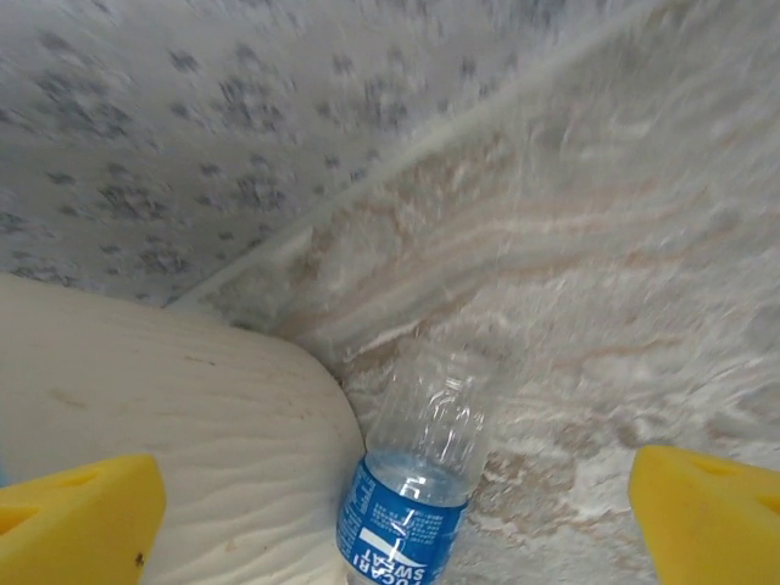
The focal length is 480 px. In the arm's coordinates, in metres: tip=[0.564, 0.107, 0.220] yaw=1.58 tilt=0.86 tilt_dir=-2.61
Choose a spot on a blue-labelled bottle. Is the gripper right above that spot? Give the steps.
Blue-labelled bottle: at (418, 472)
Where the gripper would land: (579, 439)
Offset right in the image ≈ -0.074 m
Offset up in the image ≈ -0.014 m
Image right, in the arm's axes = (cos(yaw), sin(yaw)) = (cos(1.58), sin(1.58)) = (-0.009, 1.000)
Image up, in the arm's axes = (-sin(yaw), cos(yaw)) = (-1.000, -0.009)
Move = offset right · image right + offset up · image up = -0.074 · (-0.009, 1.000) + (-0.014) · (-1.000, -0.009) = (0.015, -0.074) m
Target = tip + move = (0.564, 0.107) + (0.015, -0.074) = (0.579, 0.033) m
Length of the move = √(0.015² + (-0.074)²) = 0.076 m
Lined up (within 0.02 m)? 0.076 ≥ 0.02, so no
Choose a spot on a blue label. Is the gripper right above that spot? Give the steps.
Blue label: at (396, 539)
Where the gripper would land: (579, 439)
Offset right in the image ≈ -0.078 m
Offset up in the image ≈ -0.043 m
Image right, in the arm's axes = (cos(yaw), sin(yaw)) = (cos(1.58), sin(1.58)) = (-0.009, 1.000)
Image up, in the arm's axes = (-sin(yaw), cos(yaw)) = (-1.000, -0.009)
Move = offset right · image right + offset up · image up = -0.078 · (-0.009, 1.000) + (-0.043) · (-1.000, -0.009) = (0.044, -0.078) m
Target = tip + move = (0.564, 0.107) + (0.044, -0.078) = (0.608, 0.029) m
Length of the move = √(0.044² + (-0.078)²) = 0.090 m
Lined up (within 0.02 m)? 0.090 ≥ 0.02, so no
